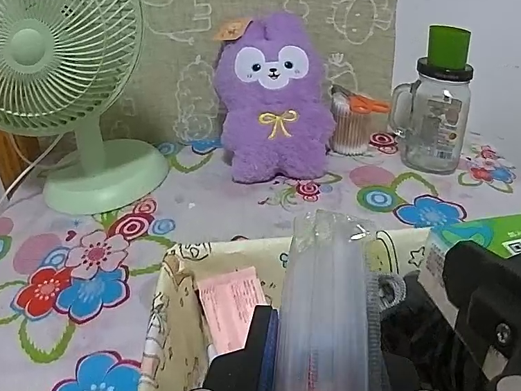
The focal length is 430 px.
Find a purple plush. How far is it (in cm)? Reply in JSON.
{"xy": [277, 129], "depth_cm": 49.4}
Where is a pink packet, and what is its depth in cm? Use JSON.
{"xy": [231, 294], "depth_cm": 25.9}
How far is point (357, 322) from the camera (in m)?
0.088
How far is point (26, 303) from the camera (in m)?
0.333
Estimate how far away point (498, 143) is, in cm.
70.5
